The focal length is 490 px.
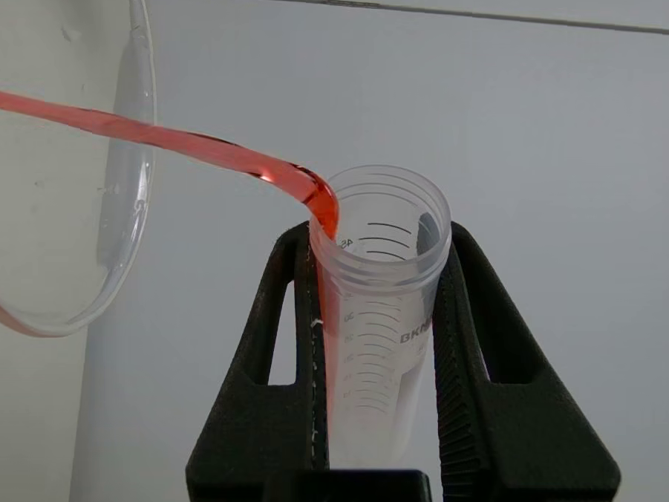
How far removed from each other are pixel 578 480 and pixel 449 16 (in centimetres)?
38.6

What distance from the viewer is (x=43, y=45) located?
253mm

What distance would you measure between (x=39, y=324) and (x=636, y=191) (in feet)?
1.403

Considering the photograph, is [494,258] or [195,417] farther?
[494,258]

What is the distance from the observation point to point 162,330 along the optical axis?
34.7 cm

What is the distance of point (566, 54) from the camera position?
394 millimetres

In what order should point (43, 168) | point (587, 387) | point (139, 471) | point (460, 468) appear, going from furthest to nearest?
1. point (587, 387)
2. point (139, 471)
3. point (43, 168)
4. point (460, 468)

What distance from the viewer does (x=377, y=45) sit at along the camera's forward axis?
386mm

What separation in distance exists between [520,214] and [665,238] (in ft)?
0.389

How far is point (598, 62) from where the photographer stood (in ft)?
1.294

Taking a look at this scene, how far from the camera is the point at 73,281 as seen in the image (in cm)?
29.7

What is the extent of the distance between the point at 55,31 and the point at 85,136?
0.064 m

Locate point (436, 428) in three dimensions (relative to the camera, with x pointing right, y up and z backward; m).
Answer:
(0.074, -0.129, -0.349)

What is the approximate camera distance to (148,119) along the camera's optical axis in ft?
1.200

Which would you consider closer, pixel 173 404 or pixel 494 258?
pixel 173 404

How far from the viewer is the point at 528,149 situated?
0.381 m

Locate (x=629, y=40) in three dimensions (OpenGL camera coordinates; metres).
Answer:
(0.243, 0.174, -0.399)

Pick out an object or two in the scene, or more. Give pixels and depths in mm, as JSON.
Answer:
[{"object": "test tube", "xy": [377, 310], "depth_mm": 147}]
